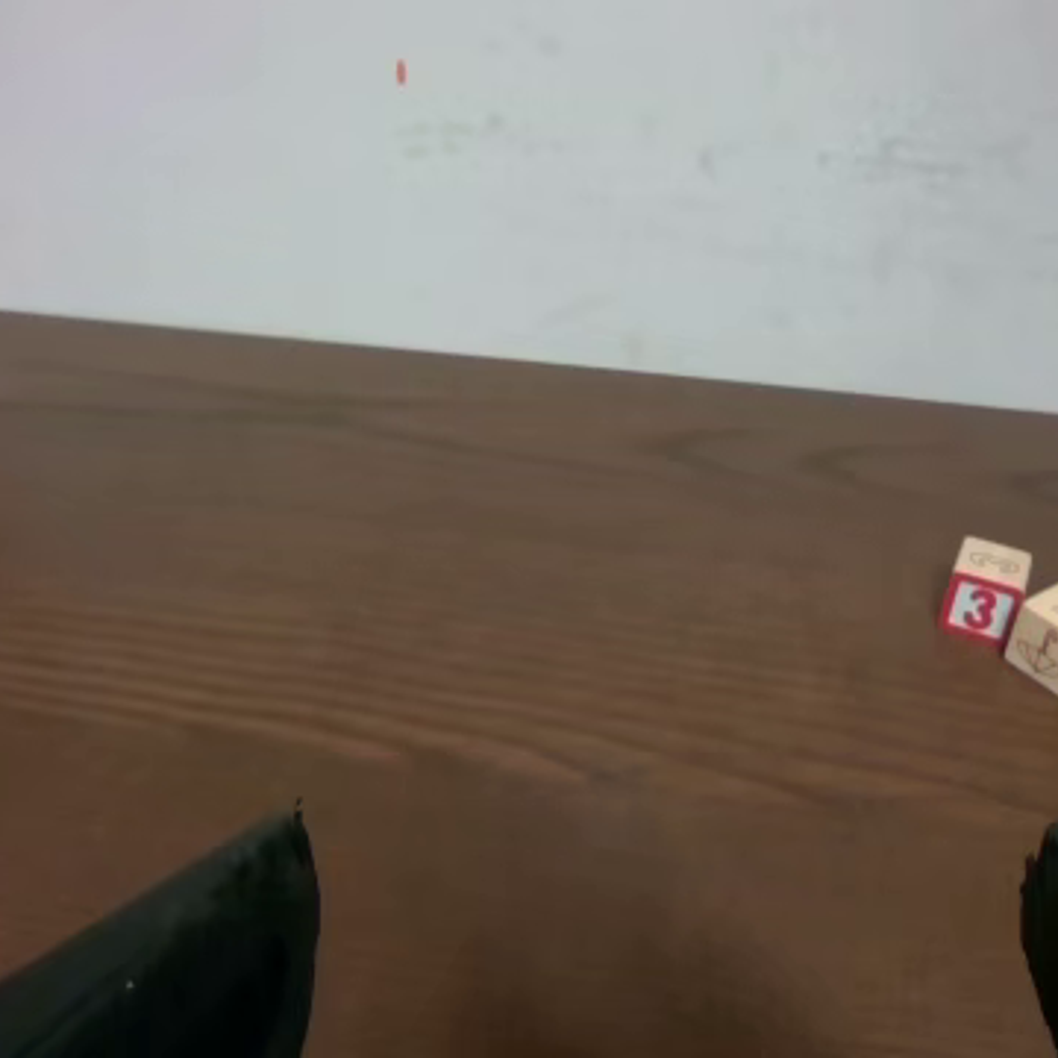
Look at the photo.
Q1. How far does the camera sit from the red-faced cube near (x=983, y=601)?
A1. Approximately 0.393 m.

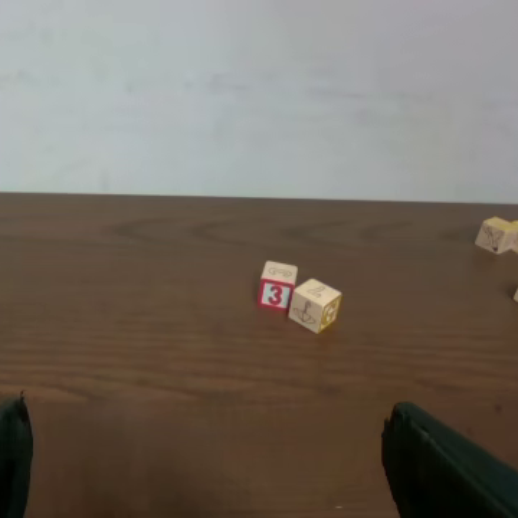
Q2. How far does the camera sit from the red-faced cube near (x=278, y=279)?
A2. Approximately 0.401 m.

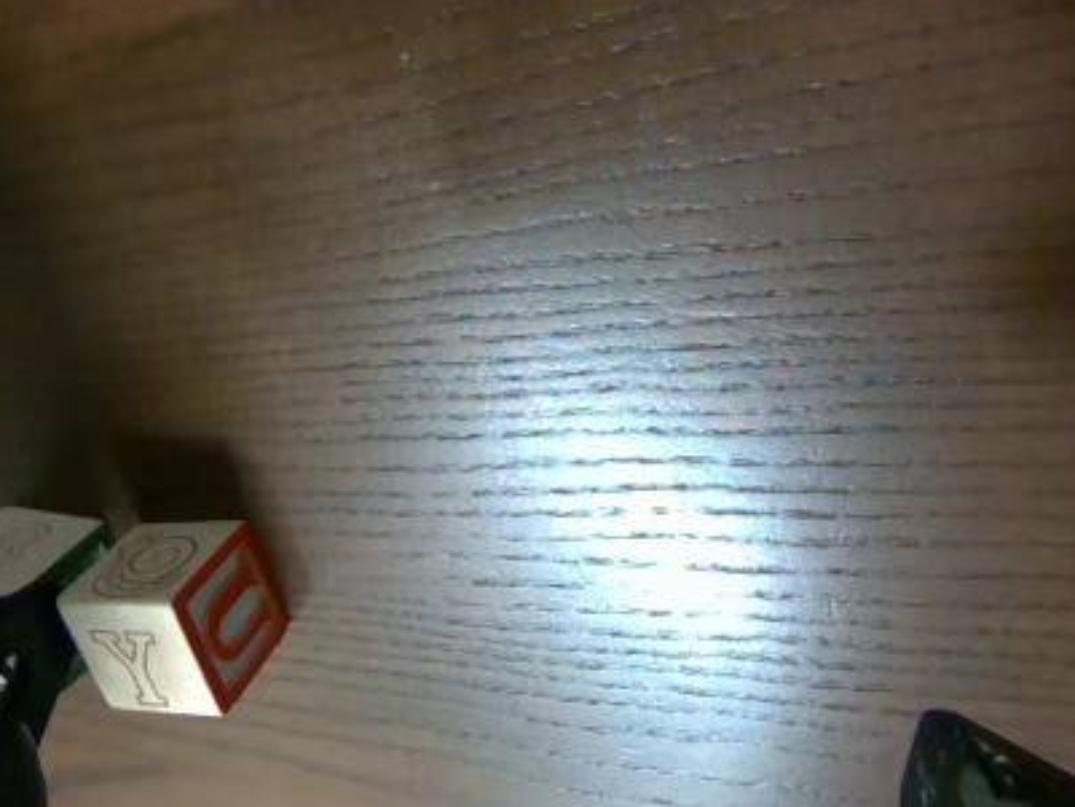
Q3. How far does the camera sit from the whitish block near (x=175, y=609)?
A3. Approximately 0.161 m.

